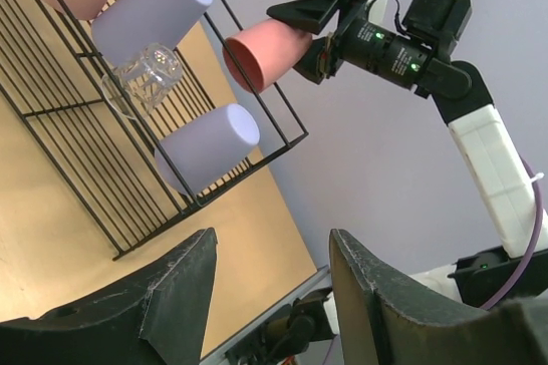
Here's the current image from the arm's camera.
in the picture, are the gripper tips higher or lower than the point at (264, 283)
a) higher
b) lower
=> a
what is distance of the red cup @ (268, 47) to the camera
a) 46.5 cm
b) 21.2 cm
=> a
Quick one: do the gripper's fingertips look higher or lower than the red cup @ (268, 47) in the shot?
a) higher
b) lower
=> b
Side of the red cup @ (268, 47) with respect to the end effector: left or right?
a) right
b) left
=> b
